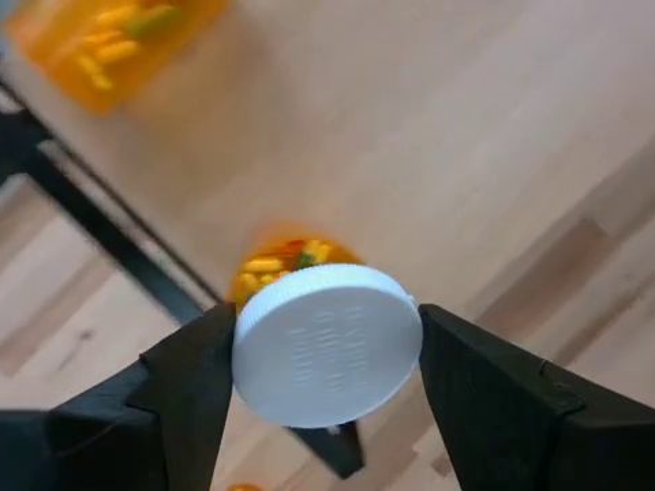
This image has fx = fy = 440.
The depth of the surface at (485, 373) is 3.0 inches.
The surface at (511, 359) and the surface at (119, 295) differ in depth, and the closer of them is the surface at (511, 359).
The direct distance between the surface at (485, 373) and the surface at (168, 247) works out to 5.4 inches.
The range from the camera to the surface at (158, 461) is 2.2 inches.
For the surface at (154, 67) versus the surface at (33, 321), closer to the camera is the surface at (154, 67).
